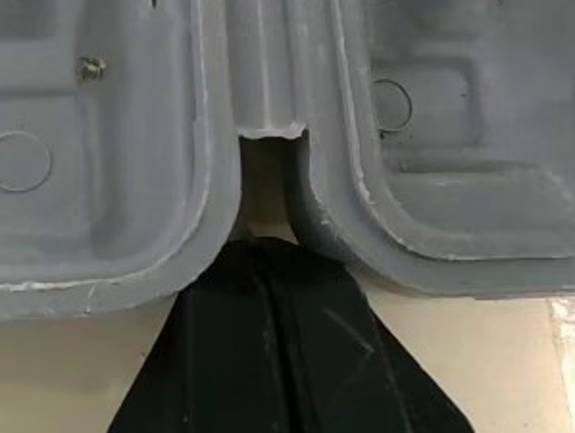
Prompt: the depth at the surface at (356, 137)? [cm] Don't use digits.
Response: Eight centimetres

Prompt: How far back from the lens is the surface at (250, 99)? [cm] Don't use digits.
Response: Eight centimetres

Prompt: For this image, determine the depth of the surface at (225, 401). [cm] Don't use digits.
Response: Six centimetres

Prompt: Camera distance of the surface at (345, 241)? [cm] Don't use digits.
Response: Eight centimetres

Prompt: Tell me if the surface at (143, 272) is nearer to the camera than 20 centimetres.
Response: Yes

Prompt: Length of the straight line joining the surface at (160, 101) and the surface at (356, 137)? [cm] Don't use digits.
Response: Two centimetres

Prompt: Note to self: check how much farther the surface at (568, 20) is from the camera than the surface at (160, 101). [cm] Don't use digits.
Response: Three centimetres

